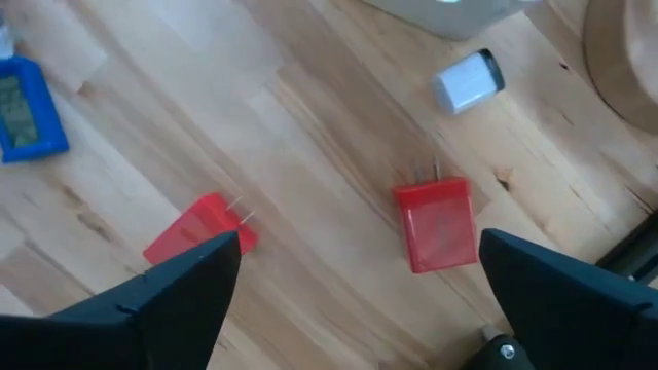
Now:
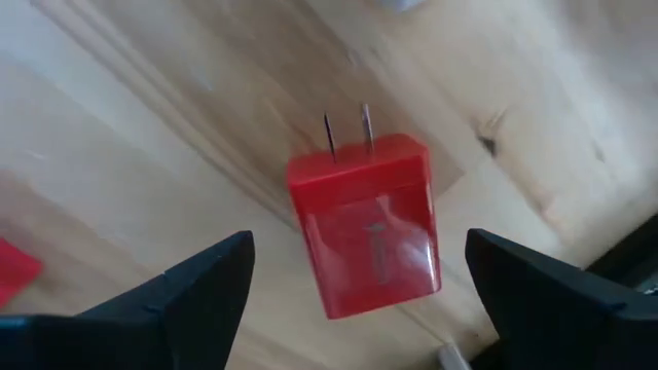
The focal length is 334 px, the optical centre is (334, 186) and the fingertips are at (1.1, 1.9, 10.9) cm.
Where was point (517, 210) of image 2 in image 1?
[527, 226]
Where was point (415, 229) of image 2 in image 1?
[463, 222]
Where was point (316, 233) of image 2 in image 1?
[410, 218]
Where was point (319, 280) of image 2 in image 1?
[409, 246]
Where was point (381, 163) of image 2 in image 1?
[444, 184]
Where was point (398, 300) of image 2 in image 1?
[454, 264]
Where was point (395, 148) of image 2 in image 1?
[451, 179]
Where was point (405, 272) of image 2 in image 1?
[457, 247]
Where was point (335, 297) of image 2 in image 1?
[417, 258]
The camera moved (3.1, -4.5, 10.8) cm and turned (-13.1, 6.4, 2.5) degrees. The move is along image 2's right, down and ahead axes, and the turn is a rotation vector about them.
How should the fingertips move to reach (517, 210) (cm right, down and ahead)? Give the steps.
Same point in image 1: (527, 226)
Lens distortion: small
Corrected for the turn = (527, 226) rotated by (13.1, -6.4, -2.5) degrees = (480, 142)
Parallax in y = 142 - 210 = -68 px
Pixels from centre = 142 - 186 = -44 px
Depth = (focal length * move down - pixels from centre * move ahead) / parallax = (334 * (-4.5) - (-44) * 10.8) / (-68) = (-1503 - (-475.2)) / (-68) = -1027.8 / (-68) = 15.1 cm
Right of the camera = (x - centre x) * depth / focal length = (517 - 334) * 15.1 / 334 = 8.3 cm
Down from the camera = (y - centre y) * depth / focal length = (210 - 186) * 15.1 / 334 = 1.1 cm
From the fingertips = (right, down, depth) - fingertips = (8.3, 1.1, 15.1) - (1.1, 1.9, 10.9) = (7.2, -0.8, 4.2) cm
Between the fingers? no
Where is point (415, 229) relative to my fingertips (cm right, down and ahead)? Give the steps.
Same point in image 1: (463, 222)
Lens distortion: small
Corrected for the turn = (463, 222) rotated by (13.1, -6.4, -2.5) degrees = (422, 141)
Parallax in y = 141 - 229 = -88 px
Pixels from centre = 141 - 186 = -45 px
Depth = (focal length * move down - pixels from centre * move ahead) / parallax = (334 * (-4.5) - (-45) * 10.8) / (-88) = (-1503 - (-486)) / (-88) = -1017 / (-88) = 11.6 cm
Right of the camera = (x - centre x) * depth / focal length = (415 - 334) * 11.6 / 334 = 2.8 cm
Down from the camera = (y - centre y) * depth / focal length = (229 - 186) * 11.6 / 334 = 1.5 cm
From the fingertips = (right, down, depth) - fingertips = (2.8, 1.5, 11.6) - (1.1, 1.9, 10.9) = (1.7, -0.4, 0.7) cm
Between the fingers? maybe
